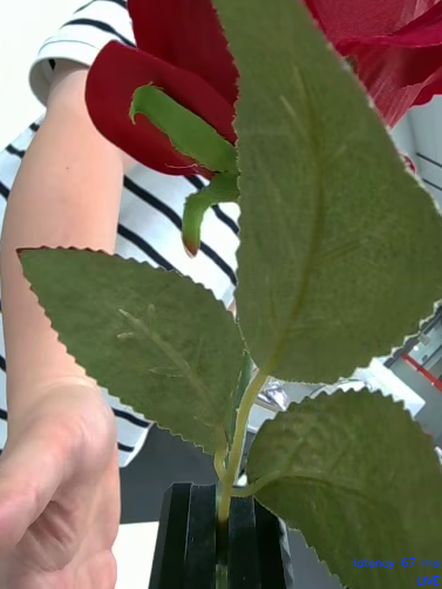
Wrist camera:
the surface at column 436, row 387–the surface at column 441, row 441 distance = 55 centimeters
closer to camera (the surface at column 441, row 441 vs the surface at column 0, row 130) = the surface at column 0, row 130
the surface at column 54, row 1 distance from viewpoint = 145 centimeters
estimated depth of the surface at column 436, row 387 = 499 centimeters
